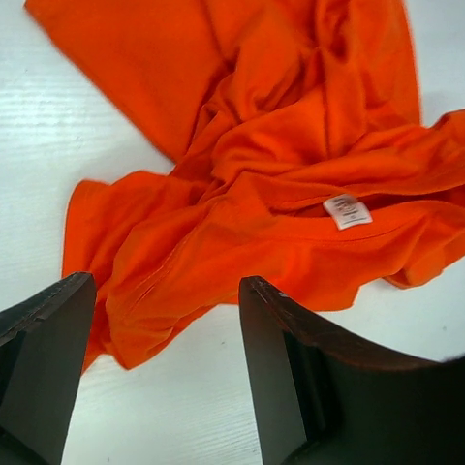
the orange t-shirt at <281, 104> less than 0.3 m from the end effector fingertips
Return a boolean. True
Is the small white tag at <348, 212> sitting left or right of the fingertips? right
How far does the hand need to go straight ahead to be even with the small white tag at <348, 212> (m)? 0.11
